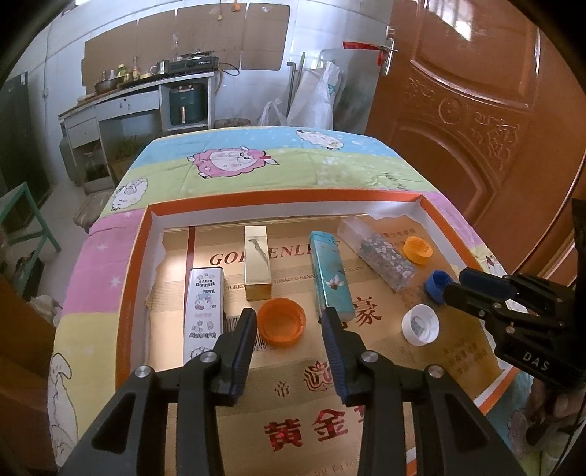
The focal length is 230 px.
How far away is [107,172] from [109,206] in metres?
1.657

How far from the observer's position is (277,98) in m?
1.516

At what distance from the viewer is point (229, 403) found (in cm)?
6.5

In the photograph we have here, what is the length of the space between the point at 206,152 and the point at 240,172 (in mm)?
97

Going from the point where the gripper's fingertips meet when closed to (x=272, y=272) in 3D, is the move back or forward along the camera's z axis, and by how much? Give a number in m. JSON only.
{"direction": "forward", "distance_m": 0.042}

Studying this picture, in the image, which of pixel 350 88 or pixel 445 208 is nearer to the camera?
pixel 445 208

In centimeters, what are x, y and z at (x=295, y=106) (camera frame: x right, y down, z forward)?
(2.6, -96.4, 122.3)

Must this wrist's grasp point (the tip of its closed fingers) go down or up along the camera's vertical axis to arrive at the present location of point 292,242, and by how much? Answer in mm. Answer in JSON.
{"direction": "up", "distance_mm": 46}

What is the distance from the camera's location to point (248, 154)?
1.049 feet

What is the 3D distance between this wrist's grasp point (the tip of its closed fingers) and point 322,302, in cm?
2.6

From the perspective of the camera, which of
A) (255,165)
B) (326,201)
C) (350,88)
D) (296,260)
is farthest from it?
(350,88)

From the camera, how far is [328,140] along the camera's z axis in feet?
1.348

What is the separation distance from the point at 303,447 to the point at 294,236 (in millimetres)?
166

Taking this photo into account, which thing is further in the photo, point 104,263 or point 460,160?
point 460,160

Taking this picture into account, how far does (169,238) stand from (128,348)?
111 mm

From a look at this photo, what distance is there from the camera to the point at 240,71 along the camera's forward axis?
50.56 inches

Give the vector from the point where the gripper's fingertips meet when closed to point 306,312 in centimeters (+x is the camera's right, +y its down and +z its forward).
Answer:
(1.0, 0.4, 2.1)

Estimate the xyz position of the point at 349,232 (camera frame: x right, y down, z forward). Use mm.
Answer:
(52, -21, 196)

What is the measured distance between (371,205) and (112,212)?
0.303 m

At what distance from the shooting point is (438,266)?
19.8 centimetres

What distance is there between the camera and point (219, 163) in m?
0.293

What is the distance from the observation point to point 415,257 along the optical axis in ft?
0.634

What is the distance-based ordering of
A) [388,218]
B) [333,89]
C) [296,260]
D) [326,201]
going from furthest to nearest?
[333,89]
[388,218]
[326,201]
[296,260]

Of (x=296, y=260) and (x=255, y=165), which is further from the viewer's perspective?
(x=255, y=165)

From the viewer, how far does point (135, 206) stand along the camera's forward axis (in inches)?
8.40

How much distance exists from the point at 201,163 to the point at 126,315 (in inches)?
9.88

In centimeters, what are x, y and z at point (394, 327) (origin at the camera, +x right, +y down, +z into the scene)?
(7.7, 5.3, 14.9)
